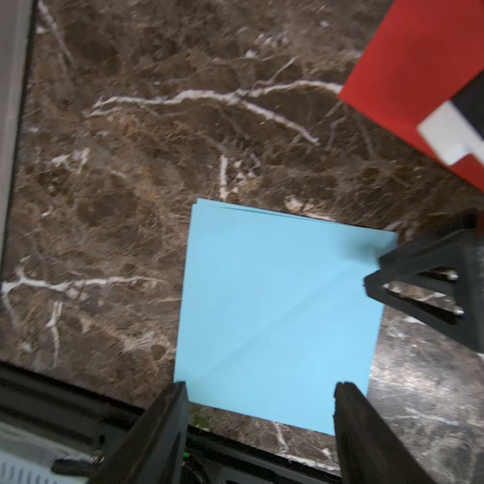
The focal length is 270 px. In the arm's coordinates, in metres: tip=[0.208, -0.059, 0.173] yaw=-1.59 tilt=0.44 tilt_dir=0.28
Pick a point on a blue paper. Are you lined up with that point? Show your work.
Blue paper: at (280, 320)
Going straight down, the gripper lands at: (283, 288)
Offset right in the image ~ -0.003 m
Offset up in the image ~ -0.028 m
Image right, in the arm's axes = (cos(yaw), sin(yaw)) = (cos(-1.59), sin(-1.59)) = (-0.019, -1.000)
Image up, in the arm's axes = (-sin(yaw), cos(yaw)) = (1.000, -0.019)
Move = offset right * image right + offset up * image up = -0.003 * (-0.019, -1.000) + (-0.028) * (1.000, -0.019) = (-0.028, 0.004) m
Target = tip + move = (0.208, -0.059) + (-0.028, 0.004) = (0.180, -0.055) m
Distance to move = sqrt((-0.028)**2 + 0.004**2) = 0.028 m
Lined up (within 0.02 m)? 0.028 >= 0.02, so no
